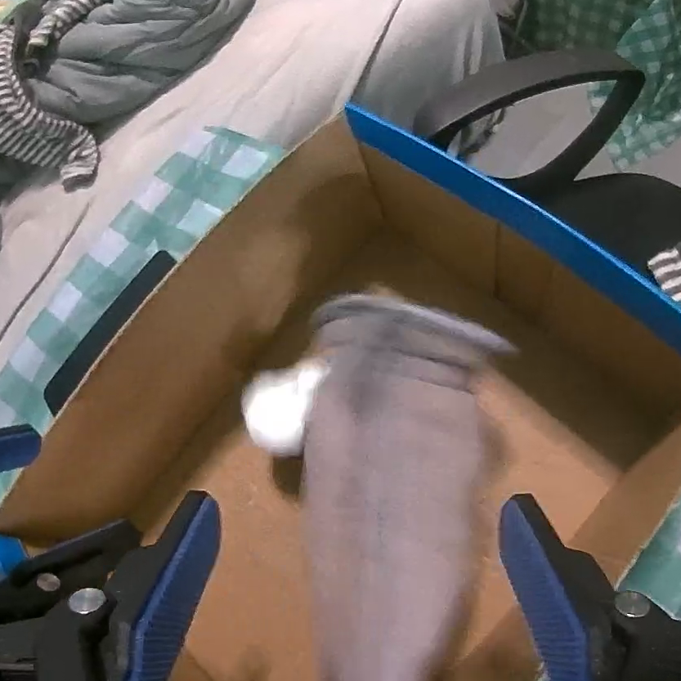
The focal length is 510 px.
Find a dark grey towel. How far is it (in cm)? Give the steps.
Pixel: (393, 433)
Endpoints: (305, 518), (472, 541)
Span in the image = √((472 - 305)² + (541 - 518)²) = 169 px
Actual span ≈ 8.8 cm
Distance = focal length · actual span / span in the image = 510 · 8.8 / 169 = 26.6 cm
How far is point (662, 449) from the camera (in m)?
0.204
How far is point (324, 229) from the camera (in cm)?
29.2
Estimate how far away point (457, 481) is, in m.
0.251
